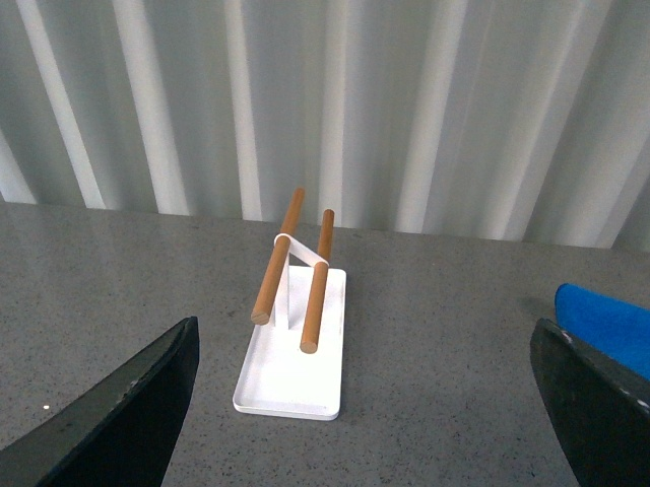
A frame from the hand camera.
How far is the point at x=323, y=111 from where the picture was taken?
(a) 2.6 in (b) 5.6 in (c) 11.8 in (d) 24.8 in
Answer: d
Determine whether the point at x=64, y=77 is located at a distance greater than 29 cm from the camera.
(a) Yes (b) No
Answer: a
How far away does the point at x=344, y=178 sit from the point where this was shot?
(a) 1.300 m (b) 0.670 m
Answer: b
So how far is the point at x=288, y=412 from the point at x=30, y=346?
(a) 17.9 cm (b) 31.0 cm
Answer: b
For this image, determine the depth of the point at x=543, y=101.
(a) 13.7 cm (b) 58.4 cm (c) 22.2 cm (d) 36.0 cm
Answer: b
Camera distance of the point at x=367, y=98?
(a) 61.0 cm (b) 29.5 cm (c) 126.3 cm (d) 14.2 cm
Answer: a
